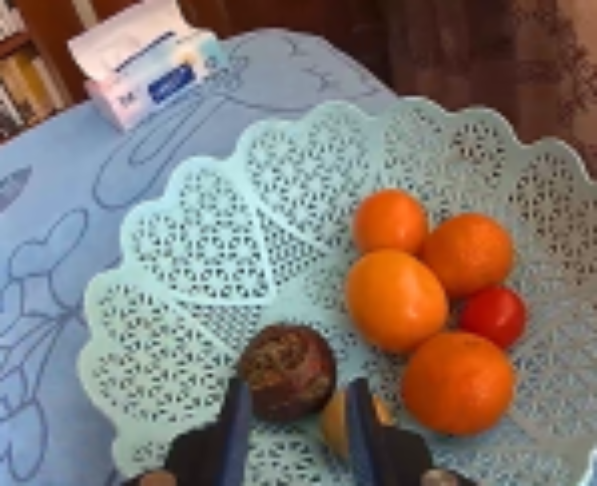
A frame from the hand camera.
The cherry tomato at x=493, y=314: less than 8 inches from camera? yes
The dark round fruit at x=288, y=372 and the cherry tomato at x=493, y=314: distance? 3.1 inches
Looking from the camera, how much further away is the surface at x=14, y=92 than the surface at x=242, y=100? 28.1 inches
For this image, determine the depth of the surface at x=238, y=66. 17.7 inches
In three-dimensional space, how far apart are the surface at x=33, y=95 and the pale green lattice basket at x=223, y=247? 45.7 inches
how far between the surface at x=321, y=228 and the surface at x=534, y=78 29.4 inches
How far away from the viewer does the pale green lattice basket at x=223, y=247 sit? 9.0 inches
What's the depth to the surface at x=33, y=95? 42.6 inches
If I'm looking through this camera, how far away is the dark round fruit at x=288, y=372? 6.5 inches
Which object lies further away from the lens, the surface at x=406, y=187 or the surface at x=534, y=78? the surface at x=534, y=78
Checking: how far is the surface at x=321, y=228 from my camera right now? 9.6 inches
